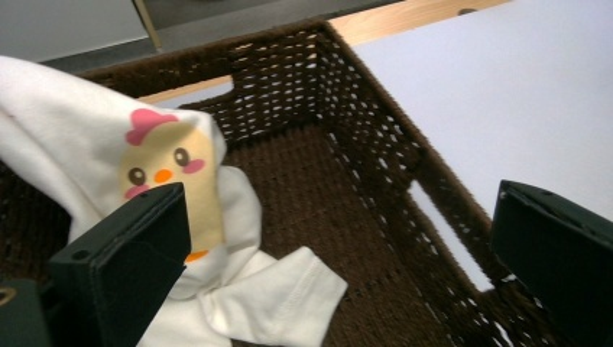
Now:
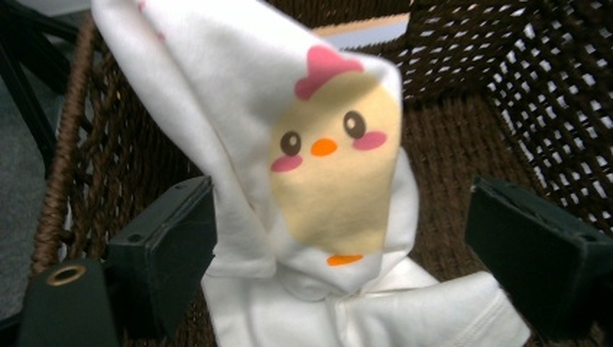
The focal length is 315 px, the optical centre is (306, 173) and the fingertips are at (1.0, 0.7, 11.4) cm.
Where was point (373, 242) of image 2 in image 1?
[214, 238]
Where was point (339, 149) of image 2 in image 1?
[173, 175]
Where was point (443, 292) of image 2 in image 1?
[276, 267]
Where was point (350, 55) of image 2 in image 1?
[171, 111]
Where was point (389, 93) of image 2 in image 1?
[203, 132]
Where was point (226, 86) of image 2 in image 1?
[69, 142]
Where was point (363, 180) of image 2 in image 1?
[194, 193]
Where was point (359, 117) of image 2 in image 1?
[184, 151]
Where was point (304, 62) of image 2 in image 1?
[128, 121]
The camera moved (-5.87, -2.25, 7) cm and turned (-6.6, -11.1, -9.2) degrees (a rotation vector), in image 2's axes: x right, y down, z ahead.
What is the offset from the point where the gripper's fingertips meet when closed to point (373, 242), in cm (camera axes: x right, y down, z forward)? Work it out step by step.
In image 1: (214, 238)
Lens distortion: small
Corrected for the turn = (214, 238) rotated by (6.6, 11.1, 9.2) degrees = (272, 189)
Parallax in x = 272 - 373 = -101 px
Pixels from centre = 272 - 306 = -34 px
Depth = (focal length * move right - pixels from centre * move ahead) / parallax = (315 * (-5.87) - (-34) * 7) / (-101) = (-1849.05 - (-238)) / (-101) = -1611.05 / (-101) = 16.0 cm
Right of the camera = (x - centre x) * depth / focal length = (373 - 306) * 16.0 / 315 = 3.4 cm
Down from the camera = (y - centre y) * depth / focal length = (242 - 173) * 16.0 / 315 = 3.5 cm
From the fingertips = (right, down, depth) - fingertips = (3.4, 3.5, 16.0) - (1.0, 0.7, 11.4) = (2.4, 2.8, 4.6) cm
Between the fingers? no
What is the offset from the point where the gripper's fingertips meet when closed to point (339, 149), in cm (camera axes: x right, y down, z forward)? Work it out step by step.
In image 1: (173, 175)
Lens distortion: small
Corrected for the turn = (173, 175) rotated by (6.6, 11.1, 9.2) degrees = (243, 124)
Parallax in x = 243 - 339 = -96 px
Pixels from centre = 243 - 306 = -63 px
Depth = (focal length * move right - pixels from centre * move ahead) / parallax = (315 * (-5.87) - (-63) * 7) / (-96) = (-1849.05 - (-441)) / (-96) = -1408.05 / (-96) = 14.7 cm
Right of the camera = (x - centre x) * depth / focal length = (339 - 306) * 14.7 / 315 = 1.5 cm
Down from the camera = (y - centre y) * depth / focal length = (149 - 173) * 14.7 / 315 = -1.1 cm
From the fingertips = (right, down, depth) - fingertips = (1.5, -1.1, 14.7) - (1.0, 0.7, 11.4) = (0.5, -1.8, 3.3) cm
Between the fingers? no
